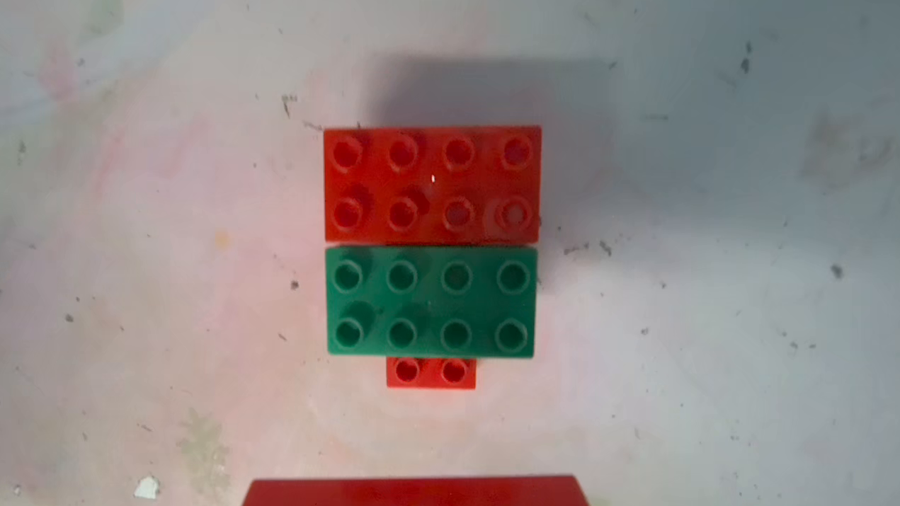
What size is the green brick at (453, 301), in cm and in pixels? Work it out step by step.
True size ≈ 6.1 cm
Endpoints: (327, 301), (535, 302)
Size in pixels = √((535 − 327)² + (302 − 301)²) = 208 px
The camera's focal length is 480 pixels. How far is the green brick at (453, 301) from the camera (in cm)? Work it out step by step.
Depth = focal length × true size / size in pixels = 480 × 6.1 / 208 = 14.1 cm
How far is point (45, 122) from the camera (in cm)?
18.5
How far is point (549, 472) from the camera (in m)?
0.189
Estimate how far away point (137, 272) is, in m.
0.191
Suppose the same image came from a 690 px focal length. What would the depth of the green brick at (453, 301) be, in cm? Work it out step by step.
Depth = focal length × true size / size in pixels = 690 × 6.1 / 208 = 20.2 cm
